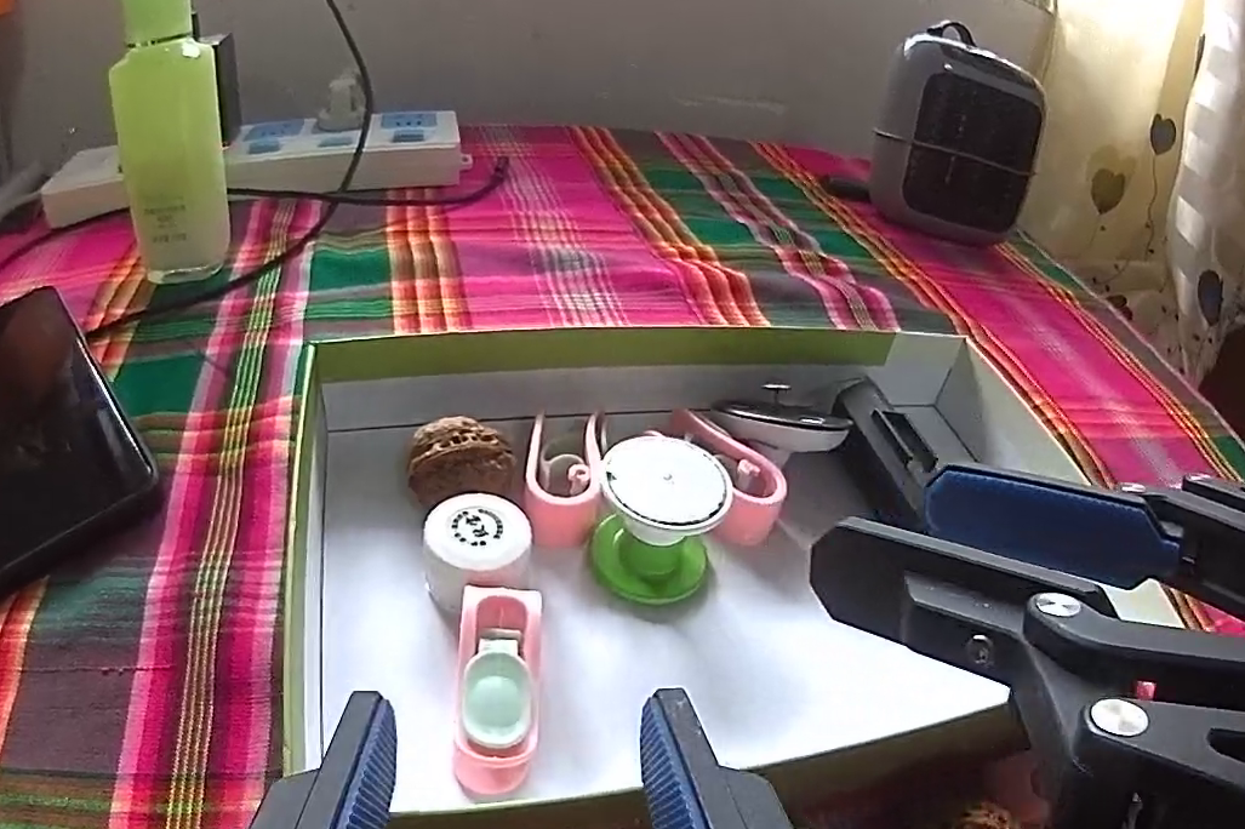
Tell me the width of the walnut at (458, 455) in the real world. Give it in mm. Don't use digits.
Twenty-nine millimetres.
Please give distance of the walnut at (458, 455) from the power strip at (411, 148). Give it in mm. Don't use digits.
Two hundred sixty millimetres.
